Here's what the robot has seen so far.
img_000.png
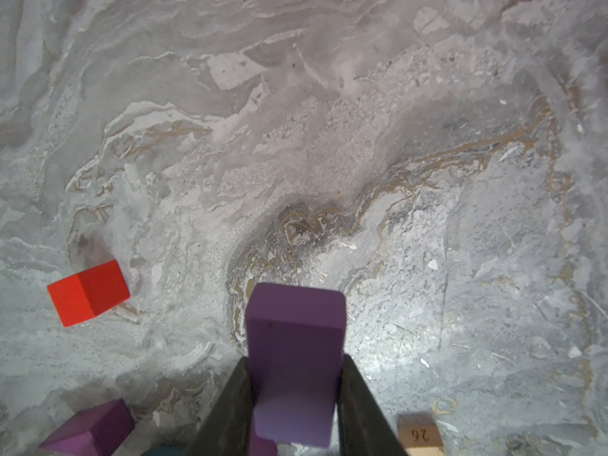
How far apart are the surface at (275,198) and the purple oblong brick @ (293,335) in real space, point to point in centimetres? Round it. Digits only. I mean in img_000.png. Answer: 10
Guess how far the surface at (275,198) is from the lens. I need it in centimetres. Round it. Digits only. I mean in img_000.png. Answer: 16
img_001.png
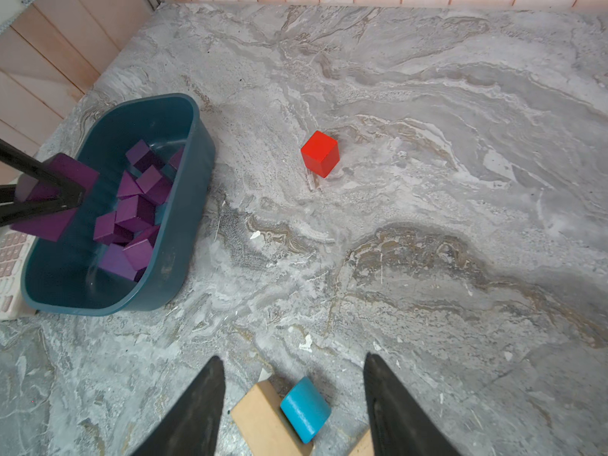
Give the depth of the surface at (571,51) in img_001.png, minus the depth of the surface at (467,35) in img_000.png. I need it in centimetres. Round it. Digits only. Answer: 15
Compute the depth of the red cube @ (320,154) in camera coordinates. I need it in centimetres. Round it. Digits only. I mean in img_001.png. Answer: 27
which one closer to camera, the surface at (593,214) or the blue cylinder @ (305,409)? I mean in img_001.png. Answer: blue cylinder @ (305,409)
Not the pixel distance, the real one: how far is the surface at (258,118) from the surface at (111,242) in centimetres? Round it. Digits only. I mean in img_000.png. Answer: 14
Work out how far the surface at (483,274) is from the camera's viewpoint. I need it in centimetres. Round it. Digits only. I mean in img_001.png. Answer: 22
